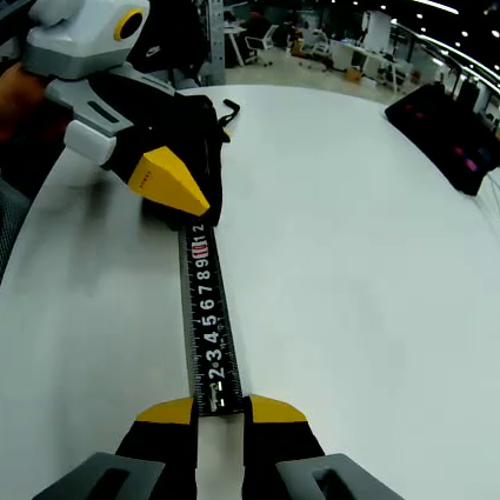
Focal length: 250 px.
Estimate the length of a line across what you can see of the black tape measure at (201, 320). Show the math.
Physical size: about 2.2 cm
Edges: (186, 323), (228, 317)
Size in the image = sqrt((228 - 186)^2 + (323 - 317)^2) = 42 px
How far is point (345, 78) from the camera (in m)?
2.597
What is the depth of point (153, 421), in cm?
7.6
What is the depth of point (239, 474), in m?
0.103
